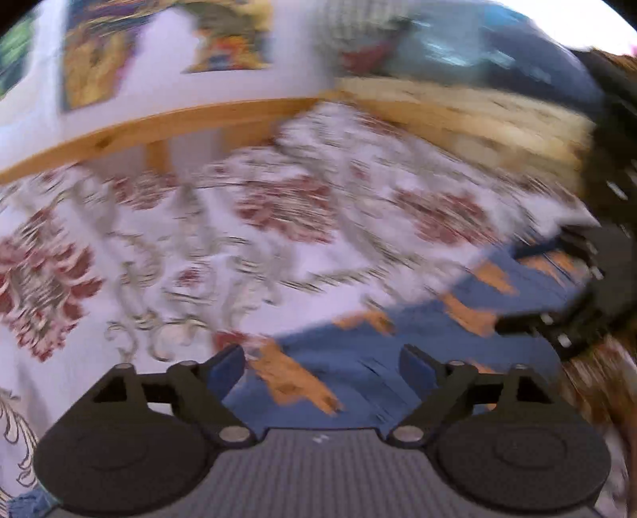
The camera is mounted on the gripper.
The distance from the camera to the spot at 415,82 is 64.3 cm.
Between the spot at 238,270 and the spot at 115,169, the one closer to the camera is the spot at 238,270.
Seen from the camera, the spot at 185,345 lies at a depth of 24.0 cm.
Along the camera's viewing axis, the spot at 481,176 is 49.9 cm out.
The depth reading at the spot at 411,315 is 27.2 cm.
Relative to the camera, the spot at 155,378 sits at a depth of 8.1 cm.
